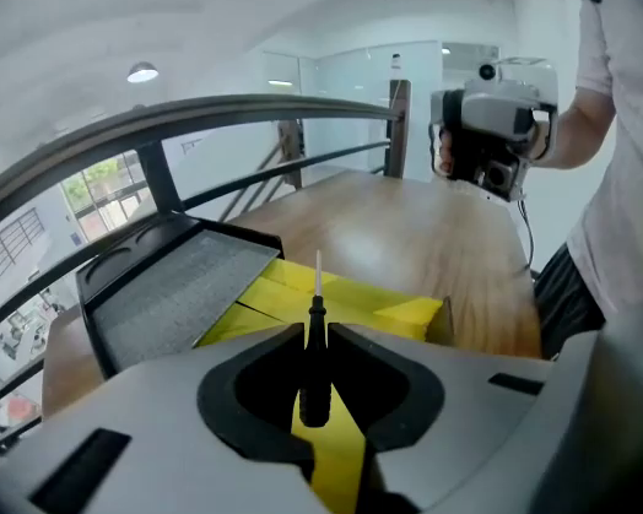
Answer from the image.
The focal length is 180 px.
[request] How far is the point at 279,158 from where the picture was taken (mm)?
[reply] About 2393 mm.
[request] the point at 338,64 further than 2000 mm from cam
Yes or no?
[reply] yes
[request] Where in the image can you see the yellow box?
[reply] 346,292
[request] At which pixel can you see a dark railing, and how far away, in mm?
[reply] 242,118, 347 mm
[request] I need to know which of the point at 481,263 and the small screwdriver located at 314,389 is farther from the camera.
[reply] My answer is the point at 481,263.
